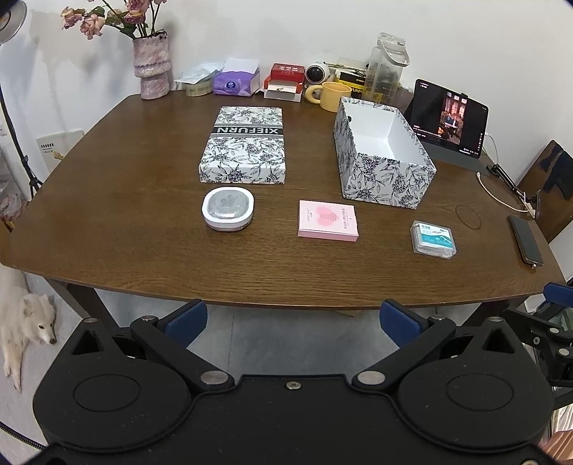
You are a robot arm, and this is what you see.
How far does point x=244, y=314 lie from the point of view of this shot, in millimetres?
approx. 1064 millimetres

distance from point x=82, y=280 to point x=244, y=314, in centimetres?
approx. 80.1 centimetres

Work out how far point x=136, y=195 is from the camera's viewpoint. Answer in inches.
approx. 17.2 inches

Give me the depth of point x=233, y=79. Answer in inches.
approx. 28.3 inches

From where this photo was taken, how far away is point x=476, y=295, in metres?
approx. 0.377 metres

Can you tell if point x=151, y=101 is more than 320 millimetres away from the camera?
yep

